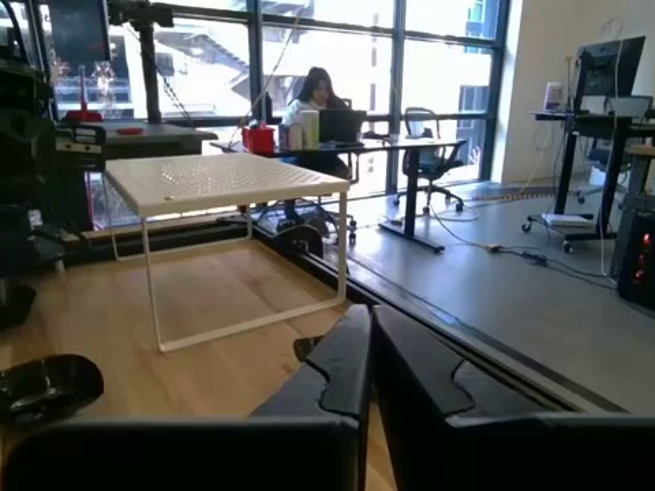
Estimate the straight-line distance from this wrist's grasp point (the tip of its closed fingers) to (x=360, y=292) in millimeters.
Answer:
447

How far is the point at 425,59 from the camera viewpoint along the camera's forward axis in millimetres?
4329

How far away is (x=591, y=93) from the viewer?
311.6cm

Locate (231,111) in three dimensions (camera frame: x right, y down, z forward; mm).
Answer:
(-771, -1078, 3549)

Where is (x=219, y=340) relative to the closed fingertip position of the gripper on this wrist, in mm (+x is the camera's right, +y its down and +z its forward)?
(-128, 83, 365)

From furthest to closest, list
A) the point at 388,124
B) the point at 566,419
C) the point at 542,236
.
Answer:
1. the point at 388,124
2. the point at 542,236
3. the point at 566,419

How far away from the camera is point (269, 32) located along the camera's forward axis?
11.610 ft

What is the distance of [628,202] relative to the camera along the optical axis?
2.592 meters

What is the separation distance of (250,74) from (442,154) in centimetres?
167.5

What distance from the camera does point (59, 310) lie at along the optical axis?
0.533 metres

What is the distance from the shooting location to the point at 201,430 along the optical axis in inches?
1.37

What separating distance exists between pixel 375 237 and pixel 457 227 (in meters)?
0.788

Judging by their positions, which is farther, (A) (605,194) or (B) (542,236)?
(B) (542,236)

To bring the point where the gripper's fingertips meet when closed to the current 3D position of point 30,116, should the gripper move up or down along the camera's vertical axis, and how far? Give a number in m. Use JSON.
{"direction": "up", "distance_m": 0.161}

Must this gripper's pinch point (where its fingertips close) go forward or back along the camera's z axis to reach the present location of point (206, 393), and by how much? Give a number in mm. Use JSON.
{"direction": "forward", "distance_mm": 278}

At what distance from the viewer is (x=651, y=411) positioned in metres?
1.632

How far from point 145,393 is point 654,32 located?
5.679 meters

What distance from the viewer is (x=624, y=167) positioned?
3.209 m

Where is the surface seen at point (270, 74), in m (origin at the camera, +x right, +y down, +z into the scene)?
(-0.457, -1.384, 3.570)

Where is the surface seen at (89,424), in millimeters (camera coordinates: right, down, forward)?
(-19, 14, 35)

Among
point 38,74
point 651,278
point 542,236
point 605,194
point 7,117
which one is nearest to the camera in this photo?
point 7,117

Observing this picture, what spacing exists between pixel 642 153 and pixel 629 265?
2.185 ft

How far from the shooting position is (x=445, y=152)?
3.532m

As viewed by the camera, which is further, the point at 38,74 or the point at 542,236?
the point at 542,236

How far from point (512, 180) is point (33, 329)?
5.058 meters

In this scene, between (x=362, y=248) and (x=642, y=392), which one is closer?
(x=642, y=392)

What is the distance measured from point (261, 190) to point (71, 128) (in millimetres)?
254
